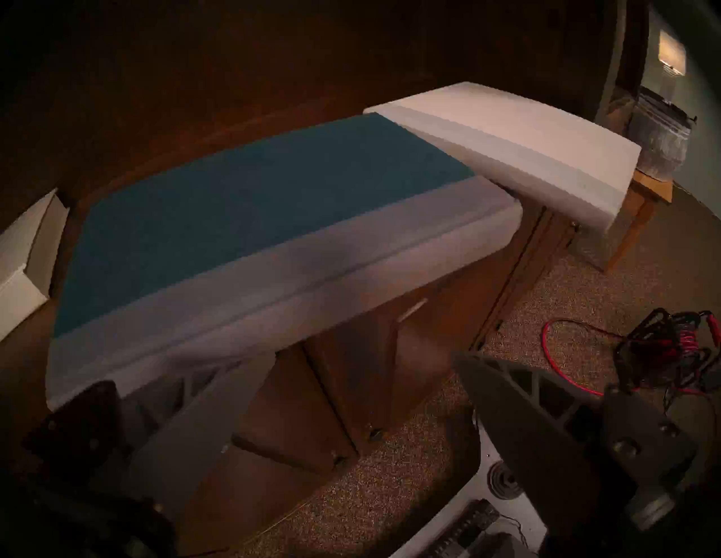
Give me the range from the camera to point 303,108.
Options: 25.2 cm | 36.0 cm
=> 36.0 cm
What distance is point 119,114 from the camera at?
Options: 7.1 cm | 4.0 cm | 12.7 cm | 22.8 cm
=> 22.8 cm
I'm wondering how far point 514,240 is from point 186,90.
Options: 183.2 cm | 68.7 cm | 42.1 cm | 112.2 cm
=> 42.1 cm
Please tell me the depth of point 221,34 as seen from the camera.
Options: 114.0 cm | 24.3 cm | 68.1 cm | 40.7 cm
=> 24.3 cm
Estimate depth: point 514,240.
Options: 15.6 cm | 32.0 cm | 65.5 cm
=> 32.0 cm
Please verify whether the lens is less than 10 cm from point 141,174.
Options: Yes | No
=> No
